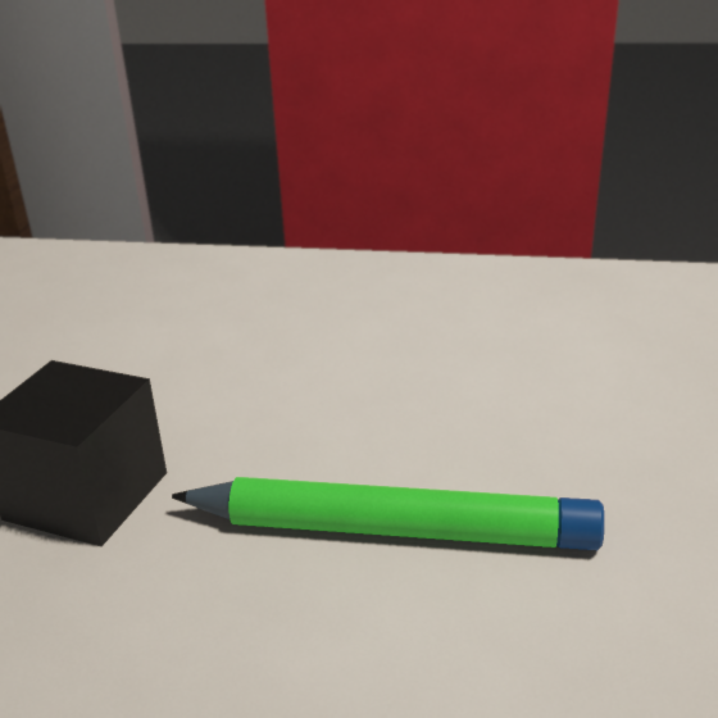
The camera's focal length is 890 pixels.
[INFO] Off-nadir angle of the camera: 59 deg
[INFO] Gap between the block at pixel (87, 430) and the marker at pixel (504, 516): 1.4 centimetres
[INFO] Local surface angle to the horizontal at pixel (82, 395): 0 deg
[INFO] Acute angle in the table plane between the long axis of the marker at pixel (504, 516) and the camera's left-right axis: 8 deg
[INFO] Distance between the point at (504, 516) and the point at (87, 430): 12.4 centimetres
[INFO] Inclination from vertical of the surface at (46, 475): 0 deg
